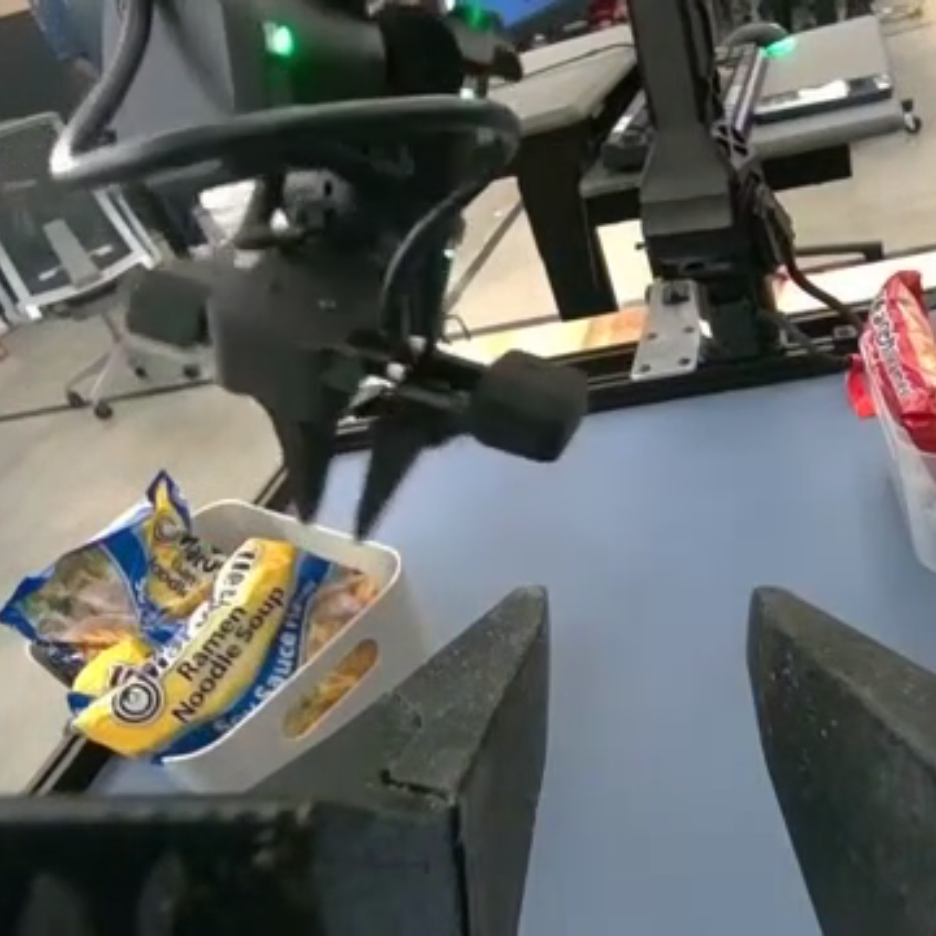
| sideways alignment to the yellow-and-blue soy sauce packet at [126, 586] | 255 mm to the left |
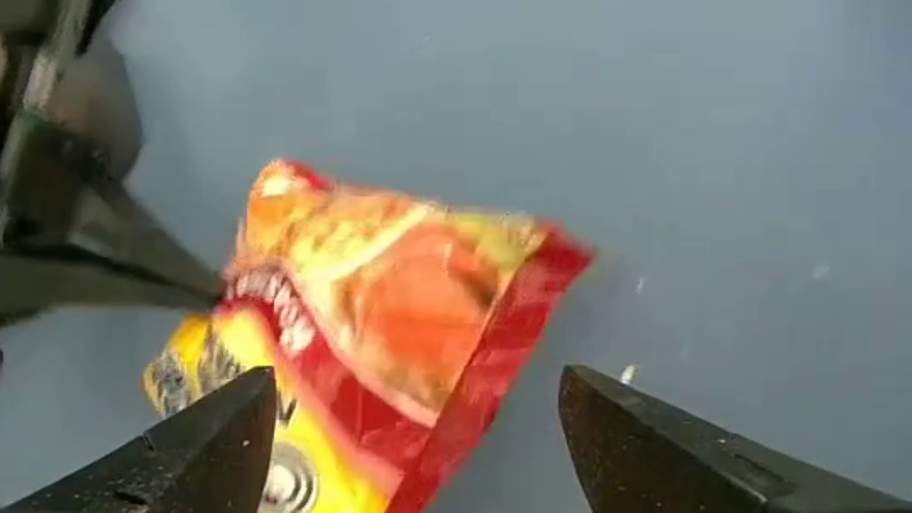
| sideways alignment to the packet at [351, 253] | 19 mm to the left |
